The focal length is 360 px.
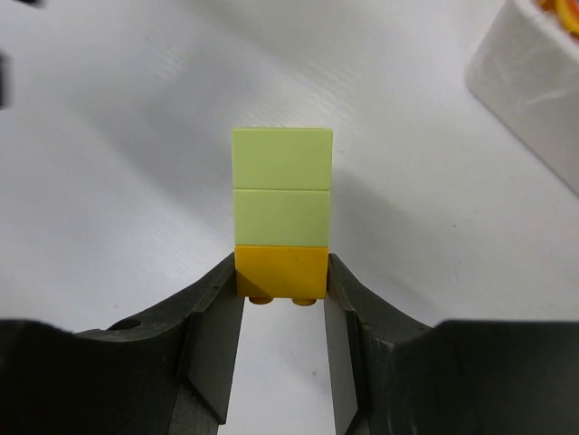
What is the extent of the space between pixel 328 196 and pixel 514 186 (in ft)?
0.516

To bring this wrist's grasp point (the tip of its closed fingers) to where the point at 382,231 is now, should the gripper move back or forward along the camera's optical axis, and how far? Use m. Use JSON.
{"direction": "forward", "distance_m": 0.076}

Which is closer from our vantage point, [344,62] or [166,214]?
[344,62]

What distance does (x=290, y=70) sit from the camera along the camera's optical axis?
227 mm

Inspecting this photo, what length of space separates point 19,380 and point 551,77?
0.602 feet

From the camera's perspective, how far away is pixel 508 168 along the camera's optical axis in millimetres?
213

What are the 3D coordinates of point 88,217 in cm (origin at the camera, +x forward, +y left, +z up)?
(25.1, 14.9, -0.2)

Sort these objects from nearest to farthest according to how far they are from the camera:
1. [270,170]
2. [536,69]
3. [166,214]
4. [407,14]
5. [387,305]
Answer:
[387,305] → [270,170] → [536,69] → [407,14] → [166,214]

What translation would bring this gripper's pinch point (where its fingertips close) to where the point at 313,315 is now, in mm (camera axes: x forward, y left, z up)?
(85, -16, -47)

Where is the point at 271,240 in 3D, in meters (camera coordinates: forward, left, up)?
(0.118, 0.008, -0.008)

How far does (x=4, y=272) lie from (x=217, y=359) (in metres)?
0.257

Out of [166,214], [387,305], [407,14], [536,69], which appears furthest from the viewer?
[166,214]

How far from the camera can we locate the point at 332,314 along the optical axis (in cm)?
10.1

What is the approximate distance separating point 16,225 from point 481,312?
32.9cm

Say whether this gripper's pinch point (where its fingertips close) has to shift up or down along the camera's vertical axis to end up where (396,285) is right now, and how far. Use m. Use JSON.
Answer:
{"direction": "down", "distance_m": 0.025}

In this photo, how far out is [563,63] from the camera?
13.1 centimetres

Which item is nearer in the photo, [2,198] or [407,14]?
[407,14]

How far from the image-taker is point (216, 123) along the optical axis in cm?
23.5

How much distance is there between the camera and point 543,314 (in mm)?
215

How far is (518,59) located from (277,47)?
138 millimetres

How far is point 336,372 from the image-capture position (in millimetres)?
94

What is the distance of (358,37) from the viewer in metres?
0.220

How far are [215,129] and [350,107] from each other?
0.089m

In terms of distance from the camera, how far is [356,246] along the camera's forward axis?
0.228m

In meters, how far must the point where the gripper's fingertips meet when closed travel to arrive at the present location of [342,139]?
0.107

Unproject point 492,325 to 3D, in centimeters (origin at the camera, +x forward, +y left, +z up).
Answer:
(3.4, -1.9, -1.1)
